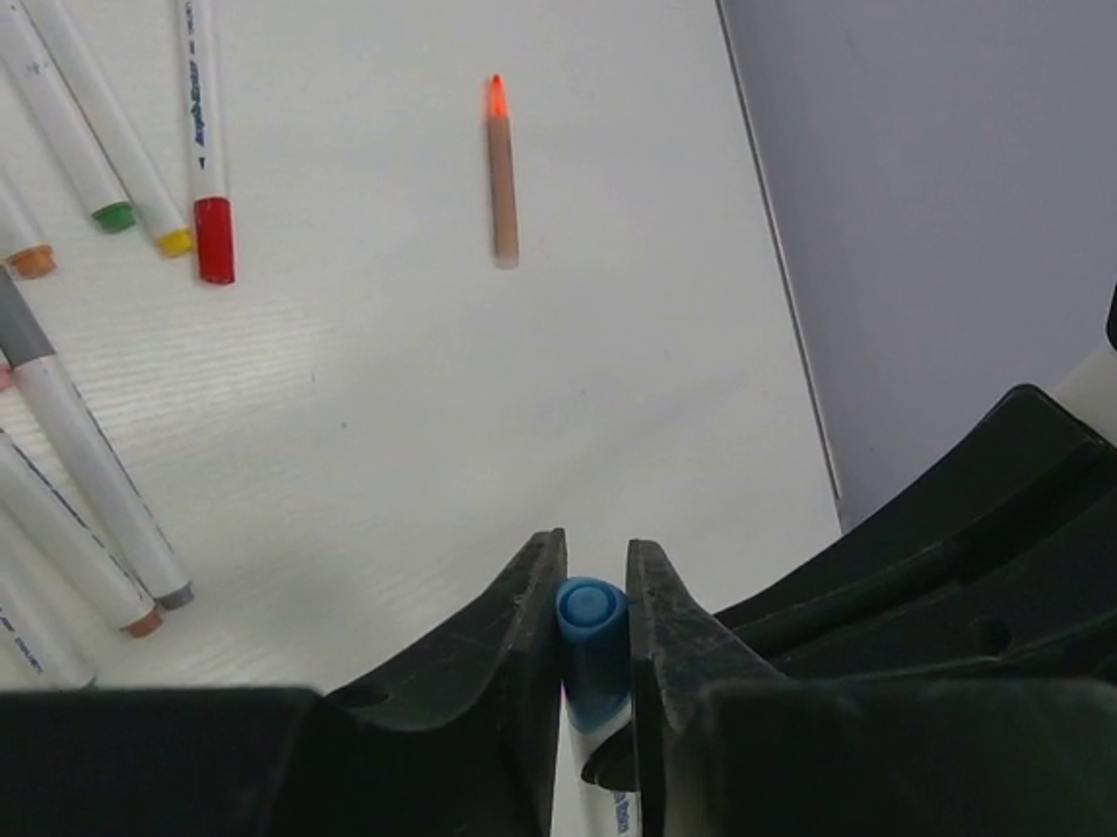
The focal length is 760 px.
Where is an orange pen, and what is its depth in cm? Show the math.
Location: (498, 111)
Opposite edges: (495, 74), (507, 266)
Size in the image = √((507 − 495)² + (266 − 74)²) = 192 px
Real size ≈ 10.5 cm
Depth = focal length × real size ÷ size in the image = 760 × 10.5 ÷ 192 = 41.6 cm
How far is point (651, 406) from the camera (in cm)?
48.9
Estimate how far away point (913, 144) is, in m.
0.62
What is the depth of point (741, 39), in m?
0.67
